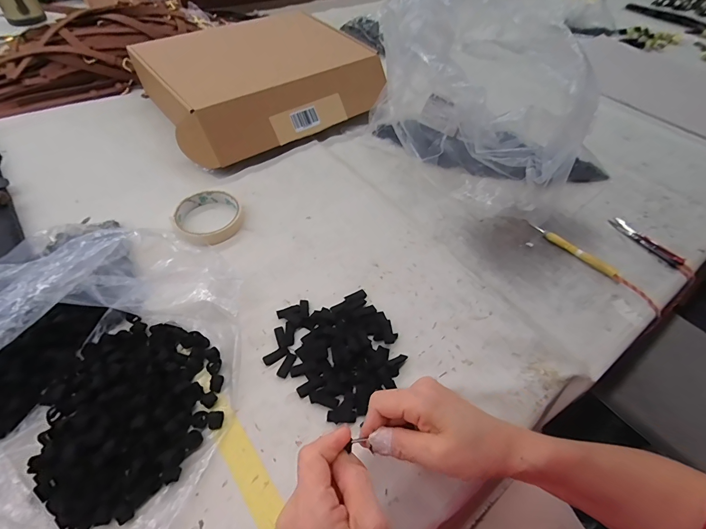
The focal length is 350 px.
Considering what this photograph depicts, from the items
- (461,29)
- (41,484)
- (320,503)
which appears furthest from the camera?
(461,29)

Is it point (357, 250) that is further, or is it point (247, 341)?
point (357, 250)

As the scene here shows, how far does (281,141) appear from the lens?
1.831ft

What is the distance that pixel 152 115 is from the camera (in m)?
0.608

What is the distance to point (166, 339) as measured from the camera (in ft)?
1.153

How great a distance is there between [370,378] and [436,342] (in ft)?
0.284

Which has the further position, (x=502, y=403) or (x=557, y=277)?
(x=557, y=277)

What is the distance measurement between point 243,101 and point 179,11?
1.305 feet

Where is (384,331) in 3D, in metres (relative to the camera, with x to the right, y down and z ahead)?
(0.033, 0.071, 0.370)

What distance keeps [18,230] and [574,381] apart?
66.7cm

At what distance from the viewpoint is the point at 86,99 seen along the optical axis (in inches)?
25.33

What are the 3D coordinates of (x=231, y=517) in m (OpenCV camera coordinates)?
(-0.095, 0.200, 0.273)

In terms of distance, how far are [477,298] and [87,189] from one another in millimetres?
557

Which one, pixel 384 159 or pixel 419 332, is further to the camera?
pixel 384 159

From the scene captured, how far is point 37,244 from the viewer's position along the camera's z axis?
378 mm

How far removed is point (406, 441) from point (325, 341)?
141 mm

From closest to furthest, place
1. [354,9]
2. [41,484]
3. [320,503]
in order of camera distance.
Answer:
1. [320,503]
2. [41,484]
3. [354,9]

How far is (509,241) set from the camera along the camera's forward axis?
1.629ft

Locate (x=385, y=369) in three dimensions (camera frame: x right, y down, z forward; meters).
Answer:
(0.031, 0.102, 0.338)

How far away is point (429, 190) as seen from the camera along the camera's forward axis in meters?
0.551

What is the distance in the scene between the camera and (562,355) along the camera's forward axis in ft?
1.236

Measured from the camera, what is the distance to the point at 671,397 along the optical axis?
64.5 cm

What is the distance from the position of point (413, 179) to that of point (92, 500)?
0.525 m
